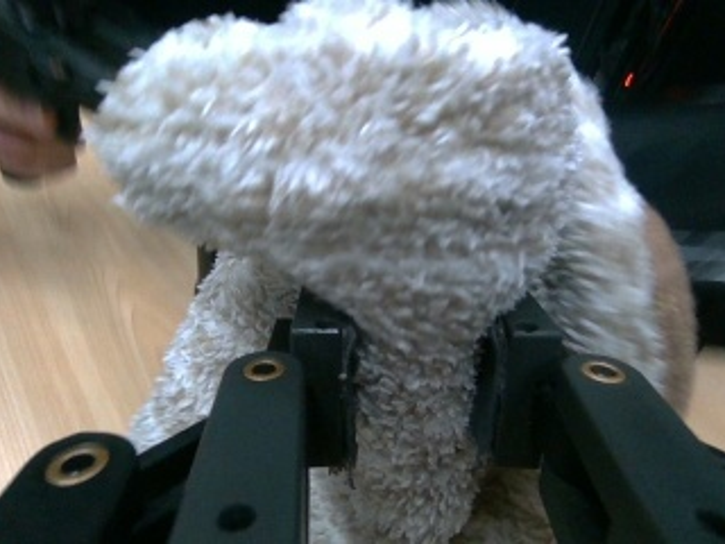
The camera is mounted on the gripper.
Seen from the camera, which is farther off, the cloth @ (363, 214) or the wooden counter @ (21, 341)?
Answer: The wooden counter, I'd say.
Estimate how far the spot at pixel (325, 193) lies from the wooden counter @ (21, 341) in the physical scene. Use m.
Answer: approx 0.299 meters
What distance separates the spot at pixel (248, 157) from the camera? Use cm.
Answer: Close to 7.4 centimeters.
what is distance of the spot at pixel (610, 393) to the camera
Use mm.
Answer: Its depth is about 66 millimeters.
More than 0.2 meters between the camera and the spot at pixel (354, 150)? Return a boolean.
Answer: False
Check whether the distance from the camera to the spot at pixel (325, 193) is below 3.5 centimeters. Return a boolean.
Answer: False
